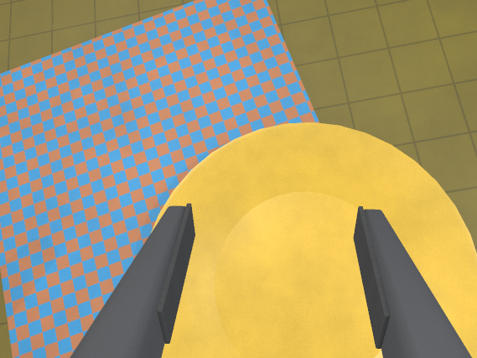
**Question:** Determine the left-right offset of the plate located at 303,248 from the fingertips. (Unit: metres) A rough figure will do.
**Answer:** Right: 0.02 metres

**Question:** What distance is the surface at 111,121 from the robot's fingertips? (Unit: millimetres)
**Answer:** 240 millimetres

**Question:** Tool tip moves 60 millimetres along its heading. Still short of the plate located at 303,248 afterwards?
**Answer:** Yes

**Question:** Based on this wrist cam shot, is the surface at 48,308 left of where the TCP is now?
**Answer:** Yes

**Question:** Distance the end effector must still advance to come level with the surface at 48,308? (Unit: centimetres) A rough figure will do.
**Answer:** 8 centimetres

